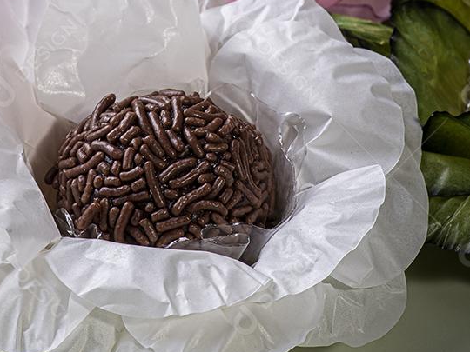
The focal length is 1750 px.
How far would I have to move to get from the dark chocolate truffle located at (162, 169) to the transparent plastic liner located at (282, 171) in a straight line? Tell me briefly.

It comes to 2.0 centimeters.

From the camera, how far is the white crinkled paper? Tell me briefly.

Roughly 23.2 centimeters from the viewpoint.

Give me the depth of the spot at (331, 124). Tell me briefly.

The camera is 25.0 centimeters from the spot at (331, 124).

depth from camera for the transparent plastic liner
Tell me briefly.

Somewhere near 26.0 centimeters.

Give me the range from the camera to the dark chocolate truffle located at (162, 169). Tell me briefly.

Estimated at 25.0 centimeters.

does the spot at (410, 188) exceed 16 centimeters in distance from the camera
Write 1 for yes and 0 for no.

1

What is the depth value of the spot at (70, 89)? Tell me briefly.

26.2 centimeters, roughly.

